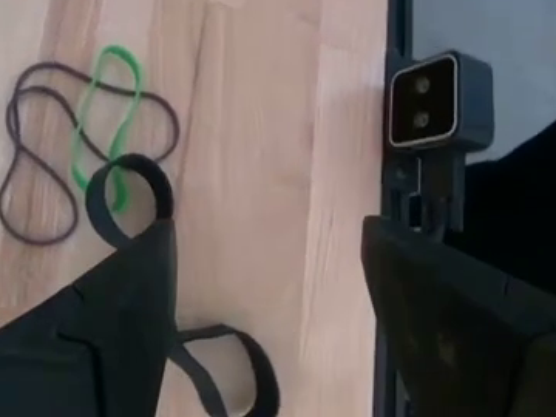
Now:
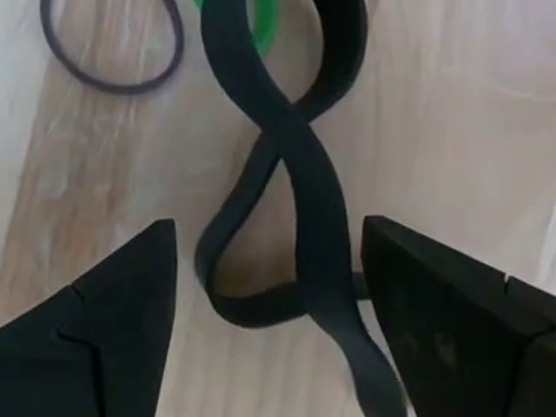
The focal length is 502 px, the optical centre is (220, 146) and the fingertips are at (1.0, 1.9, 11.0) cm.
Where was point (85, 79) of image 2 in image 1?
[23, 240]
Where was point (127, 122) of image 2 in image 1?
[49, 261]
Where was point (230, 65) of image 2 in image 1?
[101, 223]
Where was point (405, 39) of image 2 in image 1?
[201, 192]
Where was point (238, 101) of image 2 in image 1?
[107, 241]
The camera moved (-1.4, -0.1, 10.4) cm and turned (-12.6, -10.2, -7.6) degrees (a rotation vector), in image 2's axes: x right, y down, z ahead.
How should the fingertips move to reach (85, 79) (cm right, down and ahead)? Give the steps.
Same point in image 1: (23, 240)
Lens distortion: small, but the point shifts too little to triangulate reliably
Estimated depth ≈ 11.3 cm
Right of the camera = (x - centre x) × depth / focal length = (85 - 220) × 11.3 / 502 = -3.0 cm
Down from the camera = (y - centre y) × depth / focal length = (79 - 146) × 11.3 / 502 = -1.5 cm
From the fingertips = (right, down, depth) - fingertips = (-3.0, -1.5, 11.3) - (1.0, 1.9, 11.0) = (-4.0, -3.4, 0.3) cm
Is that point where the fingertips would close? no
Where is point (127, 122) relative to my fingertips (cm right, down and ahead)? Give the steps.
Same point in image 1: (49, 261)
Lens distortion: small, but the point shifts too little to triangulate reliably
Estimated depth ≈ 11.7 cm
Right of the camera = (x - centre x) × depth / focal length = (127 - 220) × 11.7 / 502 = -2.2 cm
Down from the camera = (y - centre y) × depth / focal length = (122 - 146) × 11.7 / 502 = -0.6 cm
From the fingertips = (right, down, depth) - fingertips = (-2.2, -0.6, 11.7) - (1.0, 1.9, 11.0) = (-3.2, -2.5, 0.7) cm
Is that point where the fingertips would close? no
